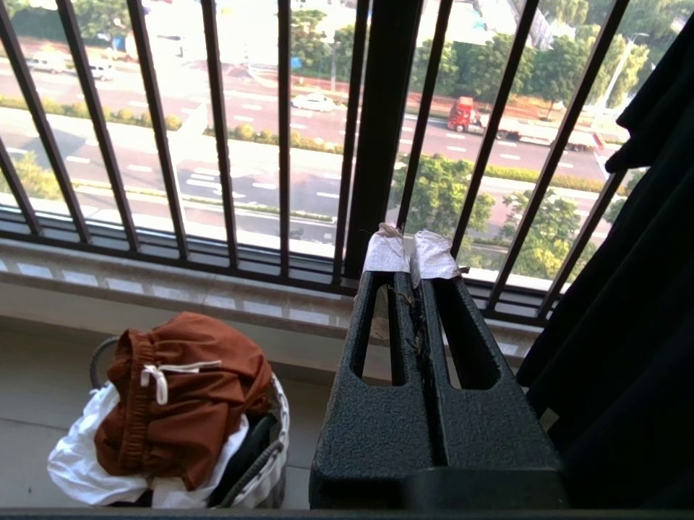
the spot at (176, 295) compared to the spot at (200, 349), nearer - The spot at (200, 349).
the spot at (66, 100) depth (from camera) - 38 in.
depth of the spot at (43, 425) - 47 in.
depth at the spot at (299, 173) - 40 in.
